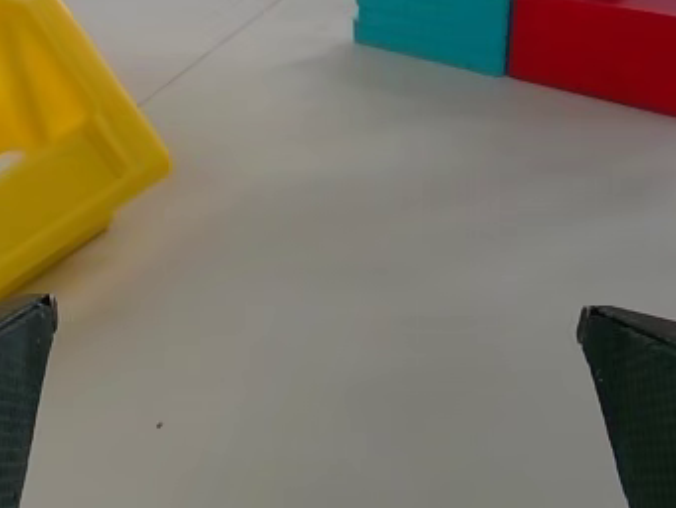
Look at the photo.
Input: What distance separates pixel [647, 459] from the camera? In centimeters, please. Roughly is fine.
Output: In this image, the depth of pixel [647, 459] is roughly 9 cm.
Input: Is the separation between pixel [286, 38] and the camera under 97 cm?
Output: Yes
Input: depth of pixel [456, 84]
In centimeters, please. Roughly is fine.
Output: Relative to the camera, pixel [456, 84] sits at a depth of 37 cm.
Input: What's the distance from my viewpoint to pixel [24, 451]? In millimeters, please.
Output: The camera is separated from pixel [24, 451] by 84 mm.
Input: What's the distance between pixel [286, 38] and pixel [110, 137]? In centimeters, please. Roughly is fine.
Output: The estimated distance from pixel [110, 137] to pixel [286, 38] is 18 cm.
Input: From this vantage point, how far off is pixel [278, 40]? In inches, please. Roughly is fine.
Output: The range from the camera to pixel [278, 40] is 17 in.
